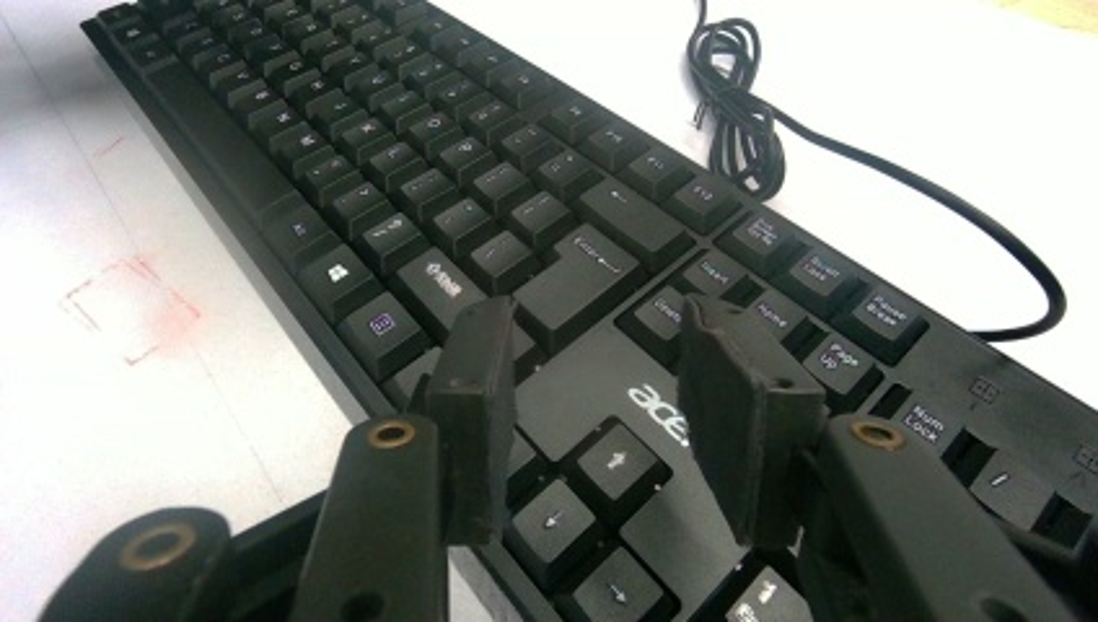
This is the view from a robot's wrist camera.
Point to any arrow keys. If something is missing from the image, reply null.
column 558, row 509
